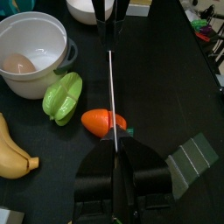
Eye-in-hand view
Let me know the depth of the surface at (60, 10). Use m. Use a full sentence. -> From the lens, the surface at (60, 10) is about 0.365m away.
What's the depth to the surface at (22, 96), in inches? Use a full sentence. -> Relative to the camera, the surface at (22, 96) sits at a depth of 8.8in.
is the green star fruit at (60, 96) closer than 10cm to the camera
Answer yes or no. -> No
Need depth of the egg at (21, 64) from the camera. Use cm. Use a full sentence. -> Measured from the camera, the egg at (21, 64) is 21.8cm away.
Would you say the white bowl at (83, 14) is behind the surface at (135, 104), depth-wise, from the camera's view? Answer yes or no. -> Yes
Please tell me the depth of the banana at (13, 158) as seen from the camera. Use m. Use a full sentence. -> The distance between the lens and the banana at (13, 158) is 0.174m.
